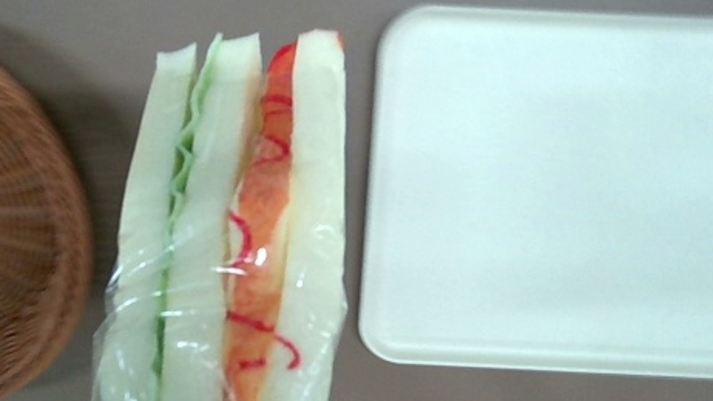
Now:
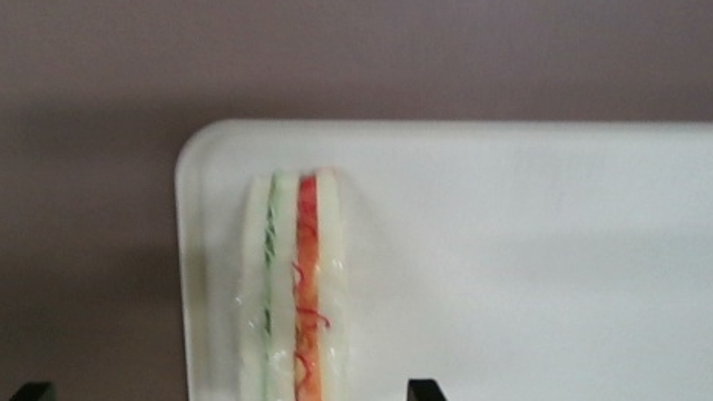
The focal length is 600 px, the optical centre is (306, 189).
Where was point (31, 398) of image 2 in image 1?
on the gripper
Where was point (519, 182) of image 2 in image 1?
[651, 73]
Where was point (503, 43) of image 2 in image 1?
out of view
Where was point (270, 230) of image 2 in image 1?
moved
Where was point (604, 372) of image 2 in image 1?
[701, 236]
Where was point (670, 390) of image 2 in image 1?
out of view
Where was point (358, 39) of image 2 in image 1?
out of view
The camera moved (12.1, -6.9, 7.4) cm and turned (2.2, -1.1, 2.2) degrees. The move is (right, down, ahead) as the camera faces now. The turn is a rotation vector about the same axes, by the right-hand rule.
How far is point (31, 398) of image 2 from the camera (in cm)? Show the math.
Match in image 1: it moves with the camera, so can't triangulate
Estimated depth ≈ 13.5 cm
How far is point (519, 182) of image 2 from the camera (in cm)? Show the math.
Match in image 1: (651, 73)
Lens distortion: small
Corrected for the turn = (651, 73) rotated by (-2.2, 1.1, -2.2) degrees = (660, 82)
Shift in x = 660 - 519 = 141 px
Pixels from centre = 660 - 306 = 354 px
Depth = (focal length · move right - pixels from centre · move ahead) / shift = (600 · 12.1 - 354 · 7.4) / 141 = (7260 - 2619.6) / 141 = 4640.4 / 141 = 32.9 cm
